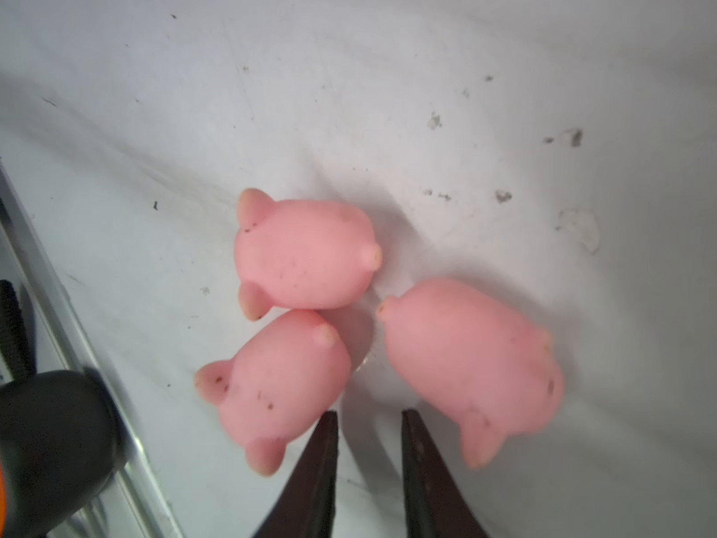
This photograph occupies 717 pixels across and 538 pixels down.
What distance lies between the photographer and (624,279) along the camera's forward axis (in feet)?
0.26

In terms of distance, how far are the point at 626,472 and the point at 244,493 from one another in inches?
4.94

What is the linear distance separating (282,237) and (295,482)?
0.179ft

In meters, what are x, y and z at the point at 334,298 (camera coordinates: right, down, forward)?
(-0.006, 0.007, 0.082)

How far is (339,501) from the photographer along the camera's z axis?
10.7 centimetres

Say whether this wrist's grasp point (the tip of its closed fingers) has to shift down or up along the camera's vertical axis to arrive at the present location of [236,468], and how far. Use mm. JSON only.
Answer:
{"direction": "down", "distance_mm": 23}

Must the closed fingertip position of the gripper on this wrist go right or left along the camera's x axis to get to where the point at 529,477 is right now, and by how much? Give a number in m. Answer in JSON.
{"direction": "right", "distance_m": 0.047}

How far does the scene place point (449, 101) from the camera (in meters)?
0.09

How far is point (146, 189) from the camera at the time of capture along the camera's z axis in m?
0.12

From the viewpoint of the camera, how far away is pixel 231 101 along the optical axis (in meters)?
0.11

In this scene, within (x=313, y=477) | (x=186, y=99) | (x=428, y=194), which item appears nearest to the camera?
(x=313, y=477)

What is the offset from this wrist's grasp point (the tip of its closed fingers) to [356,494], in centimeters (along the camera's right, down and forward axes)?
(-0.5, 2.4, 0.9)

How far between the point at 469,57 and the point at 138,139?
0.13 metres

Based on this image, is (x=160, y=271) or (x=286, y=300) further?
(x=160, y=271)

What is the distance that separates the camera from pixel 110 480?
0.456ft

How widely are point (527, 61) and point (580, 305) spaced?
0.07 metres

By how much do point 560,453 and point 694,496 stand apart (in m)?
0.03

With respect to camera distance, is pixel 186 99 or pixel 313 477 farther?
pixel 186 99

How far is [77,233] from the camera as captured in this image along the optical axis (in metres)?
0.14

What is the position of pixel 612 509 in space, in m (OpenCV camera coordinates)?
(0.072, 0.063, 0.084)

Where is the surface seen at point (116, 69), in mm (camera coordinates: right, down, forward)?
(-100, -78, 125)

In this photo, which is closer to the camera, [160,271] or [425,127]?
[425,127]

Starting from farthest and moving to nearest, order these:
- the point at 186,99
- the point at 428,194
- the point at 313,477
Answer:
1. the point at 186,99
2. the point at 428,194
3. the point at 313,477

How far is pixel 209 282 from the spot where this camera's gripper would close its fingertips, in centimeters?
7.6

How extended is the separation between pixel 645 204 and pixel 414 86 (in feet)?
0.24

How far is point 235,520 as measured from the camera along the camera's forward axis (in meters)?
0.12

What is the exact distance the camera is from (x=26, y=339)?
0.488ft
